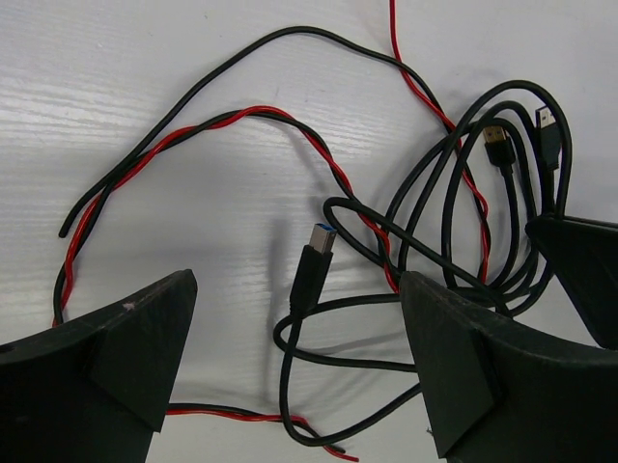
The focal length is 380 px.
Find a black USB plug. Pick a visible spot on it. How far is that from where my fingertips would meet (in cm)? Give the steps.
Where the fingertips would meet: pixel (296, 278), depth: about 14.9 cm
Black USB plug: pixel (316, 256), depth: about 19.2 cm
Ahead = object depth - fingertip depth = 19.2 - 14.9 = 4.3 cm
Right of the fingertips: about 0.8 cm
Down from the fingertips: about -0.6 cm
Distance = sqrt(ahead^2 + right^2 + down^2) = sqrt(4.3^2 + 0.8^2 + (-0.6)^2) = 4.4 cm
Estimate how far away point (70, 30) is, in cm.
15.8
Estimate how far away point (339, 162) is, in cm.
22.0
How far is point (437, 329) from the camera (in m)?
0.110
